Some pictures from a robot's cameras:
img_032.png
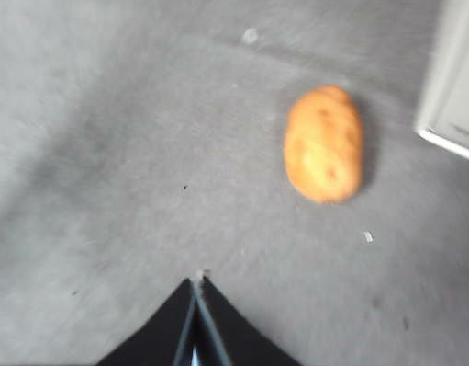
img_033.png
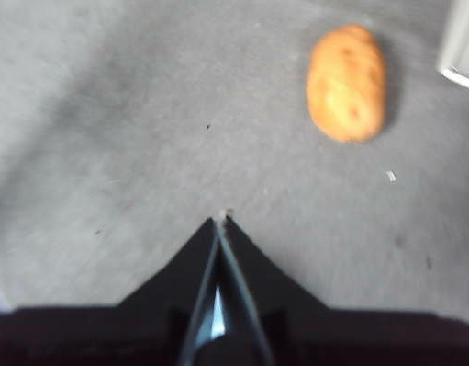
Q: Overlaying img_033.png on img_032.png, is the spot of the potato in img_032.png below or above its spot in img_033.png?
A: Below
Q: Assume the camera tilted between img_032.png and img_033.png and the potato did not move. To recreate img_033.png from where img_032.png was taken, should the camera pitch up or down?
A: Down
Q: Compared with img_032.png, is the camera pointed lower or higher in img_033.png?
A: Lower
